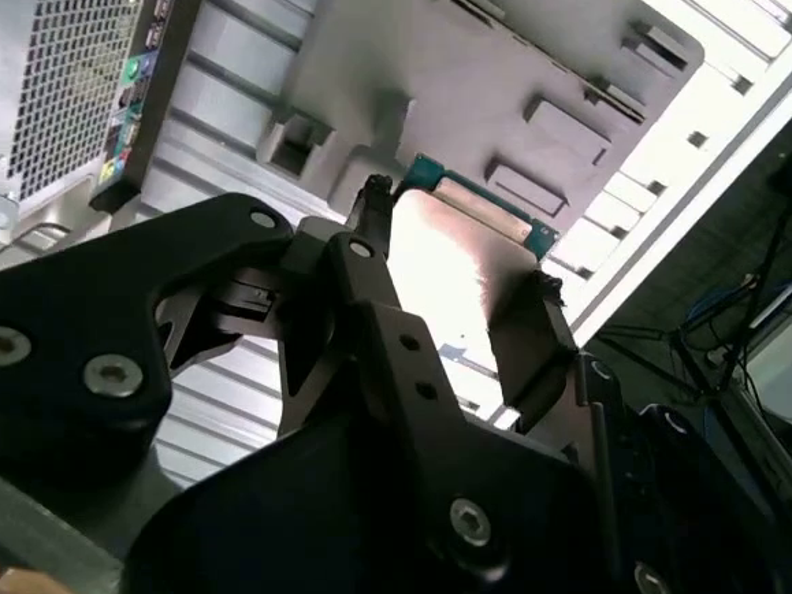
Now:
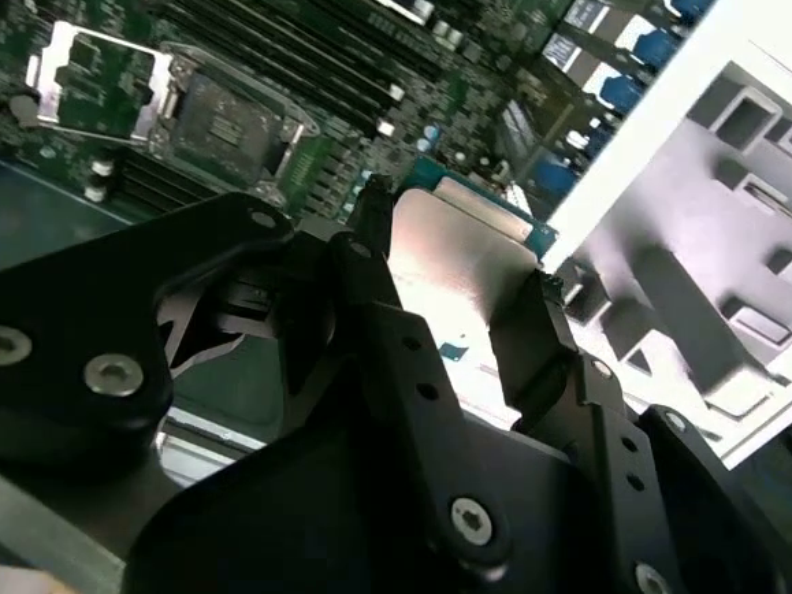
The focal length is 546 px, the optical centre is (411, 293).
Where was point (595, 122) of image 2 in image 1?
out of view
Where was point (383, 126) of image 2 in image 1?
out of view
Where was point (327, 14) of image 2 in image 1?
out of view
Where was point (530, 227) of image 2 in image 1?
moved
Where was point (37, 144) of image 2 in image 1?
out of view
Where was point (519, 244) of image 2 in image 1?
moved
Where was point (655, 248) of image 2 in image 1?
[390, 94]
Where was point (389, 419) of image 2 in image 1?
on the gripper
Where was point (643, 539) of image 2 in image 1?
on the gripper
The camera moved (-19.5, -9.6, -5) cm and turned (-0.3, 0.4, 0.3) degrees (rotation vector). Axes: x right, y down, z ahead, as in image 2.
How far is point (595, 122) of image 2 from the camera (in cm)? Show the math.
In image 1: out of view, so can't triangulate
Depth: about 22.7 cm
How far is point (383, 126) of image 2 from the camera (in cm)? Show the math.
In image 1: out of view, so can't triangulate
Depth: about 32.3 cm
